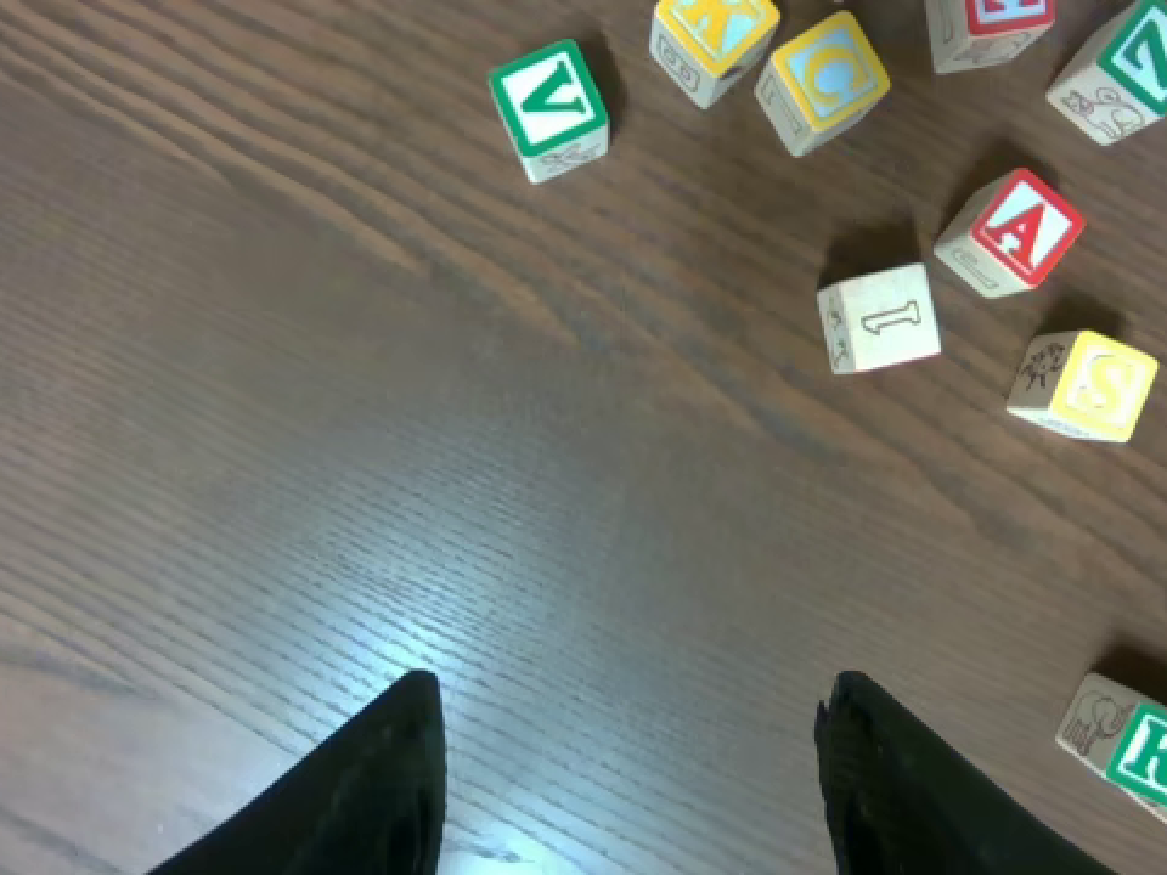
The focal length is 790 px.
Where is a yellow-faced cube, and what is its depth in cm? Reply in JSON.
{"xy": [1087, 377], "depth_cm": 25.8}
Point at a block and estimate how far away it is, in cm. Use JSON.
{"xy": [822, 86], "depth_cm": 25.1}
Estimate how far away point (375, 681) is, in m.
0.29
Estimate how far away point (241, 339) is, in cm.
28.0
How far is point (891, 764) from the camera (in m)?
0.07
